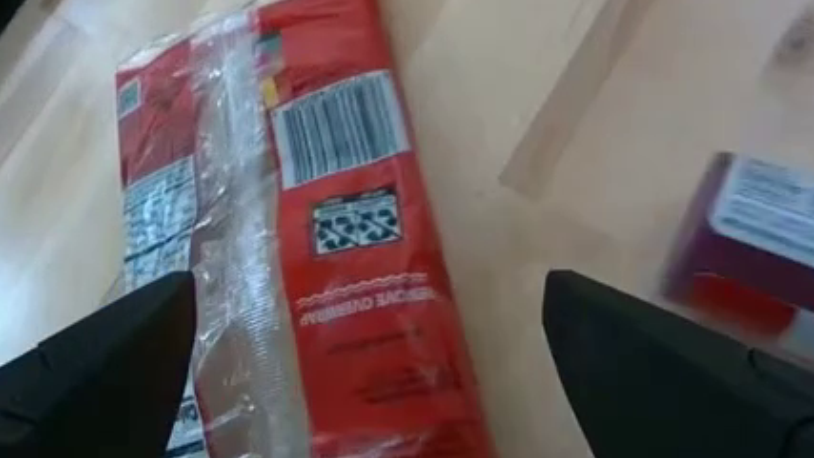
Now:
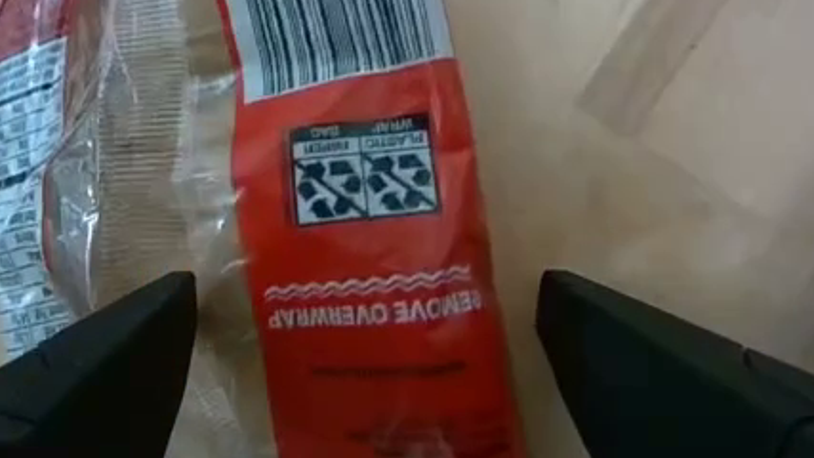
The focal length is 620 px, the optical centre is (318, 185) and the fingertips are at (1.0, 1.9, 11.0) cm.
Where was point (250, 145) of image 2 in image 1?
[287, 214]
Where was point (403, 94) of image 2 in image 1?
[379, 175]
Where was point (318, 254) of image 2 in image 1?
[329, 272]
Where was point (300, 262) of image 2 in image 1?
[318, 279]
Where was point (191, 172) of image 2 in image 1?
[254, 234]
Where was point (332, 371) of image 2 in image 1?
[338, 341]
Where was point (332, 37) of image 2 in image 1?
[336, 146]
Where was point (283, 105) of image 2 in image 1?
[307, 189]
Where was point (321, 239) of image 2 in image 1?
[330, 262]
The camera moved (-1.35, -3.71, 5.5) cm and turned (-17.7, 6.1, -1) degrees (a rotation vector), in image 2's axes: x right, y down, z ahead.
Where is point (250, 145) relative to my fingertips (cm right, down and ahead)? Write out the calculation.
In image 1: (287, 214)
Lens distortion: small
With the camera's turn undone = (287, 214) rotated by (17.7, -6.1, 1) degrees = (219, 16)
Disparity in y = 16 - 145 = -129 px
Pixels from centre = 16 - 185 = -169 px
Depth = (focal length * move down - pixels from centre * move ahead) / disparity = (620 * (-3.71) - (-169) * 5.5) / (-129) = (-2300.2 - (-929.5)) / (-129) = -1370.7 / (-129) = 10.6 cm
Right of the camera = (x - centre x) * depth / focal length = (250 - 318) * 10.6 / 620 = -1.2 cm
Down from the camera = (y - centre y) * depth / focal length = (145 - 185) * 10.6 / 620 = -0.7 cm
From the fingertips = (right, down, depth) - fingertips = (-1.2, -0.7, 10.6) - (1.0, 1.9, 11.0) = (-2.2, -2.6, -0.4) cm
If I closed now, would that point be between the fingertips? no
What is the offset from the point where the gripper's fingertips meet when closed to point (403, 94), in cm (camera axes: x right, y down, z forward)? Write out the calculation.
In image 1: (379, 175)
Lens distortion: small
With the camera's turn undone = (379, 175) rotated by (17.7, -6.1, 1) degrees = (316, -23)
Disparity in y = -23 - 94 = -117 px
Pixels from centre = -23 - 185 = -208 px
Depth = (focal length * move down - pixels from centre * move ahead) / disparity = (620 * (-3.71) - (-208) * 5.5) / (-117) = (-2300.2 - (-1144)) / (-117) = -1156.2 / (-117) = 9.9 cm
Right of the camera = (x - centre x) * depth / focal length = (403 - 318) * 9.9 / 620 = 1.4 cm
Down from the camera = (y - centre y) * depth / focal length = (94 - 185) * 9.9 / 620 = -1.5 cm
From the fingertips = (right, down, depth) - fingertips = (1.4, -1.5, 9.9) - (1.0, 1.9, 11.0) = (0.4, -3.4, -1.1) cm
If I closed now, would that point be between the fingertips? no
